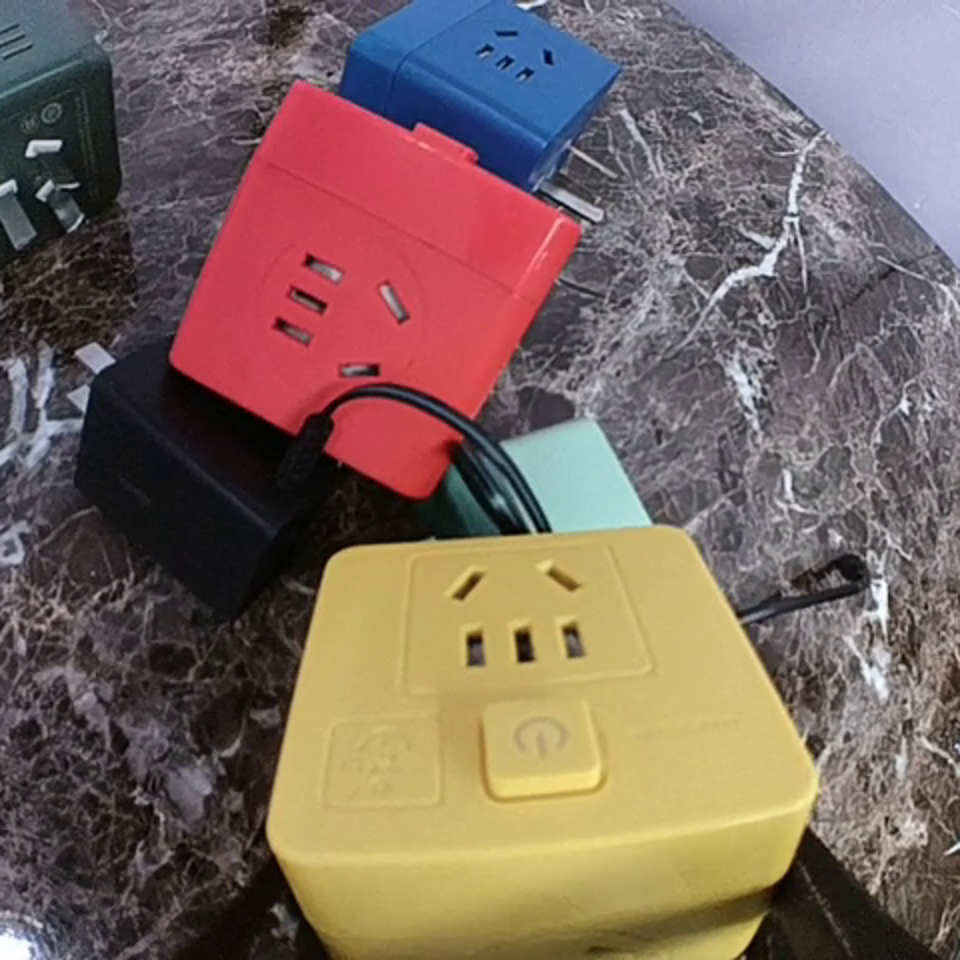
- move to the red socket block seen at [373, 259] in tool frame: 3.1 centimetres to the left, then 7.7 centimetres up, then 5.3 centimetres forward
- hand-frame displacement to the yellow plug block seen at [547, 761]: 0.2 centimetres to the left, then 3.4 centimetres up, then 1.3 centimetres back
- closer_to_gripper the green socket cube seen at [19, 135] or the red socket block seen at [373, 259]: the red socket block
